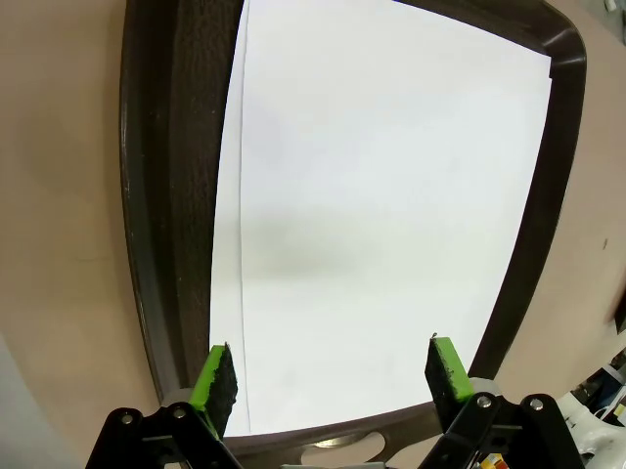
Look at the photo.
**Question:** Depth estimate for the spot at (503, 63), please.
**Answer:** 18.8 centimetres

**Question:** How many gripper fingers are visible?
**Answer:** Two gripper fingers are visible.

**Question:** Camera-to-top sheet at (381, 225) range?
**Answer:** 21.0 centimetres

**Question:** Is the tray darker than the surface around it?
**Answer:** Yes, the tray is darker than the surface around it.

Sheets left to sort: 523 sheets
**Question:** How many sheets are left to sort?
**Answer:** 523 sheets

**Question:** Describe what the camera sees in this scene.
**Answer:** White paper lies in a dark brown tray on a beige surface. Two black gripper fingers with green parts reach in from the bottom of the view. Some other objects are partly visible at the right edge.

